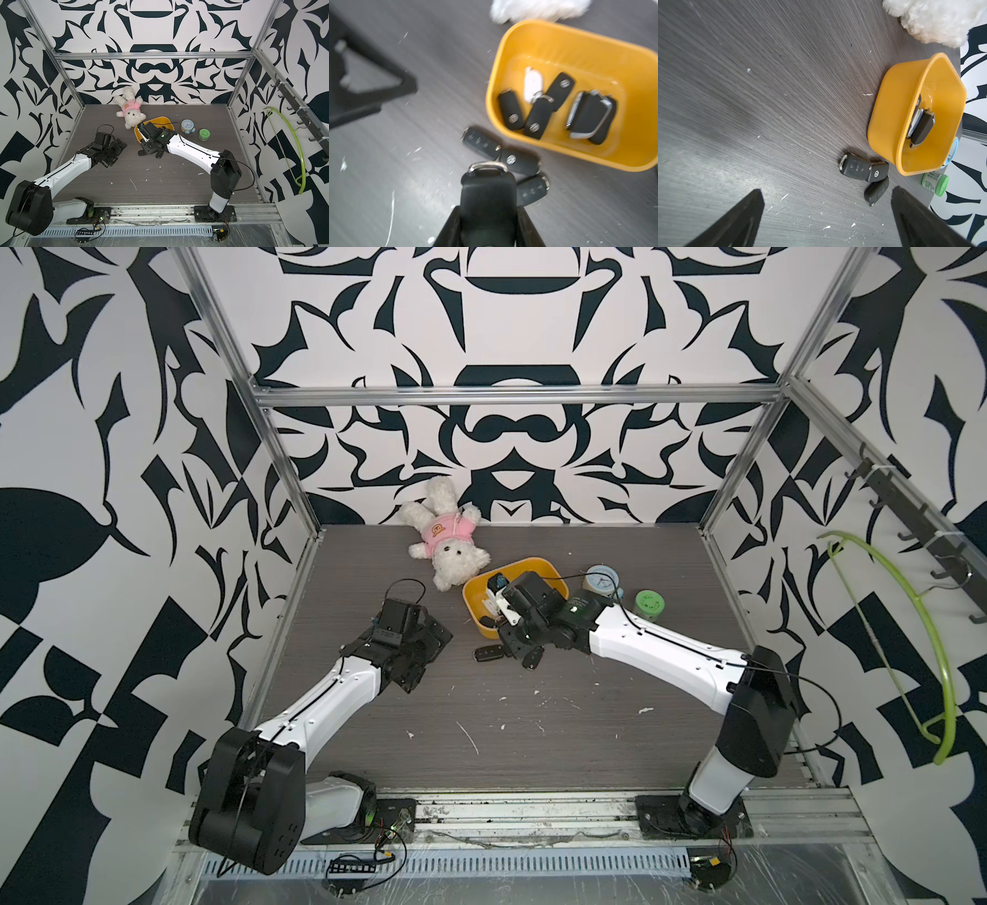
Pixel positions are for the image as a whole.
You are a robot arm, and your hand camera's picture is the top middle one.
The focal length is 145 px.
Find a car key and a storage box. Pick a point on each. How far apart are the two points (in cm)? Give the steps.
Car key: pixel (487, 201), depth ~ 7.7 cm
Storage box: pixel (583, 48), depth ~ 22.1 cm
Offset in the image plane ~ 20.7 cm
Depth offset = 22.1 - 7.7 = 14.4 cm
Distance = sqrt(offset in the image plane**2 + depth offset**2) = sqrt(20.7**2 + 14.4**2) = 25.2 cm
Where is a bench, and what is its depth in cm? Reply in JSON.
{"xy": [382, 179], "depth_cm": 24.8}
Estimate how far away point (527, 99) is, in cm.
24.5
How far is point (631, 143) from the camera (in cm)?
22.9
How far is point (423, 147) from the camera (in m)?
0.254
